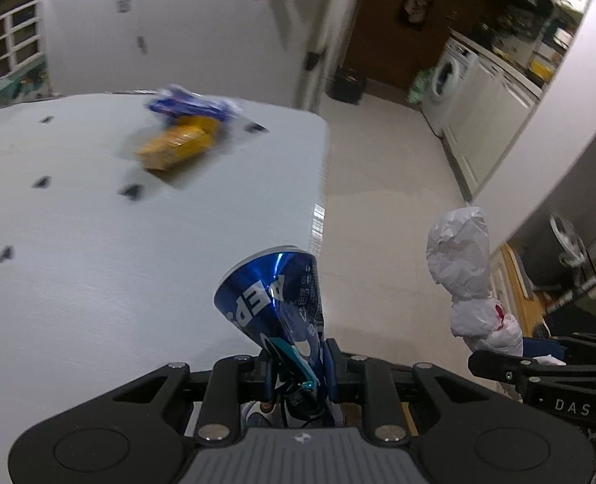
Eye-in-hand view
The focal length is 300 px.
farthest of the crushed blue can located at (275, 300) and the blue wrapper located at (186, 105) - the blue wrapper
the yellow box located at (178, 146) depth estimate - 31.1cm
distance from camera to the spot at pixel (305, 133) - 41.9cm
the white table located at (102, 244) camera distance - 25.4cm
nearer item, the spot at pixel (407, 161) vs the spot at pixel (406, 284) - the spot at pixel (406, 284)
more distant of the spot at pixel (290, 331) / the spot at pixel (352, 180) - the spot at pixel (352, 180)
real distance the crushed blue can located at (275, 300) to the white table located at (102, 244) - 23.1cm
